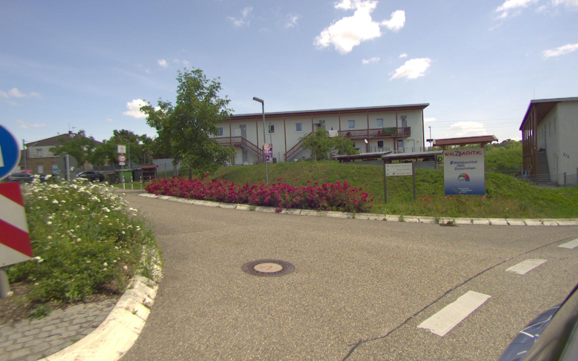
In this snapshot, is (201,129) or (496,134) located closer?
(496,134)

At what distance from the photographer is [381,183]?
47.4 ft

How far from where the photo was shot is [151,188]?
17580 mm

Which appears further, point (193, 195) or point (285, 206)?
point (193, 195)

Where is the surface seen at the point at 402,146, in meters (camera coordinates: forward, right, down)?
(41.56, 15.13, -4.31)

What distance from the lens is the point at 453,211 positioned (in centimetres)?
1041

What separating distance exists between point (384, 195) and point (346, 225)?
5.29m

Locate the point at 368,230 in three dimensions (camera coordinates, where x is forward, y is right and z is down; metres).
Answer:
(8.18, 2.09, 1.25)

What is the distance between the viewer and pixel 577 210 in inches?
441

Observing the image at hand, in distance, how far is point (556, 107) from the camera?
87.2 ft

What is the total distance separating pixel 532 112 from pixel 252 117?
100 ft

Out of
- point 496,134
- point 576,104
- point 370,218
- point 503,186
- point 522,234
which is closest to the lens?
point 522,234

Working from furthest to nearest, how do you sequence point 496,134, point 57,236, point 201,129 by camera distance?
point 201,129, point 496,134, point 57,236

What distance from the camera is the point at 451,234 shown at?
7.93 meters

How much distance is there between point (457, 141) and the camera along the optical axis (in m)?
11.5

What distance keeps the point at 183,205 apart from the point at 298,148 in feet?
96.6

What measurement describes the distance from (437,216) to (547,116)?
3234 centimetres

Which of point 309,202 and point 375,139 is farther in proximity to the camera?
point 375,139

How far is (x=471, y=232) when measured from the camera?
26.7ft

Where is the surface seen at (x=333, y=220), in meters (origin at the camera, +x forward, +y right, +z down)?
(9.83, 1.39, 1.20)

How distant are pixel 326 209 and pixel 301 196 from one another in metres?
1.16

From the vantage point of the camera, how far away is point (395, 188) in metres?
14.0

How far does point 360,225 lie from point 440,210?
3.29m
